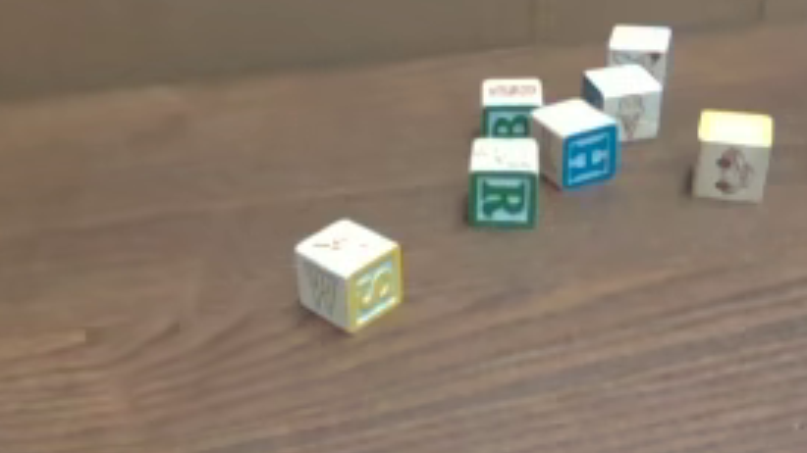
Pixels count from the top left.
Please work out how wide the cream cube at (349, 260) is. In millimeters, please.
42 millimeters
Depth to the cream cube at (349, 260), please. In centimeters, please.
37.8 centimeters
